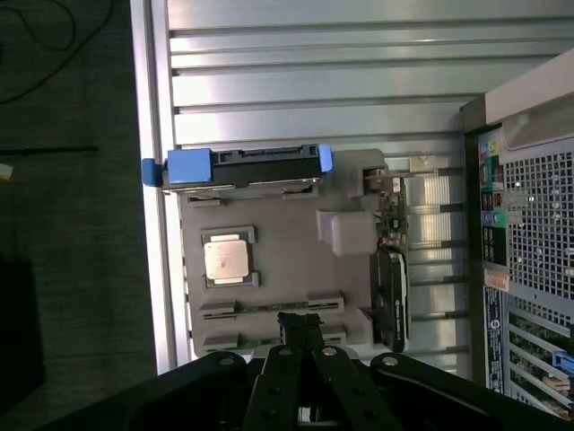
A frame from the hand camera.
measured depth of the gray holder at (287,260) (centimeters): 37.0
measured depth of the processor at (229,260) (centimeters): 35.5
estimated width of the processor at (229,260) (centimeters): 4.3
